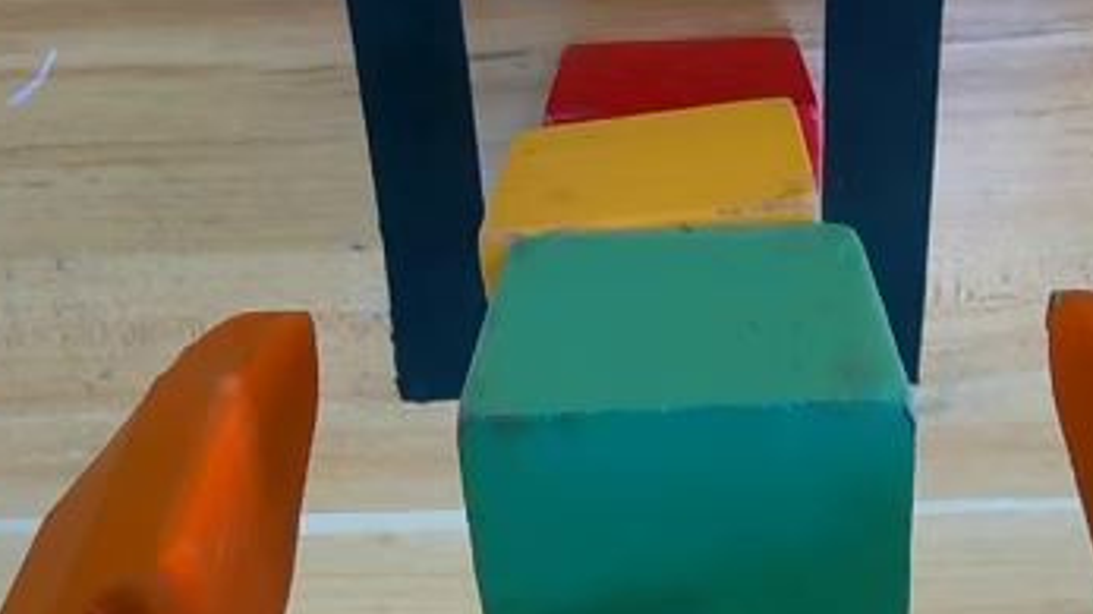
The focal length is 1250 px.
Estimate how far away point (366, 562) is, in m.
0.27
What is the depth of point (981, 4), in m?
0.21
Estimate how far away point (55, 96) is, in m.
0.22
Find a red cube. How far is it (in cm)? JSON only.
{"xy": [615, 80], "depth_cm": 19.8}
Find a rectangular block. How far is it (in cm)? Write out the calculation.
Pixel: (726, 162)
Endpoints: (487, 215), (804, 146)
Size in pixels = sqrt((804 - 487)**2 + (215 - 146)**2) = 324 px
Actual size ~ 4.1 cm
Depth = focal length * actual size / size in pixels = 1250 * 4.1 / 324 = 15.8 cm
